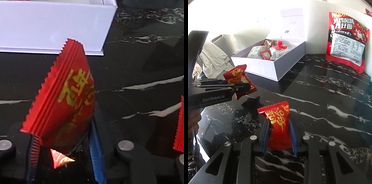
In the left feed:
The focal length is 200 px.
### please estimate depth for the open white box at (5, 18)
I need it in cm. Answer in JSON.
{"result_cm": 13.6}

### Point (181, 149) vs the red snack packet at (63, 104): is the first one farther from the camera? Answer in JSON.
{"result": true}

### Give the depth of point (15, 81) relative to the camera. I need it in cm. Answer in JSON.
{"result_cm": 16.3}

### Which sits further from the lens, point (36, 151) or point (41, 180)? Answer in JSON.
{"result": "point (41, 180)"}

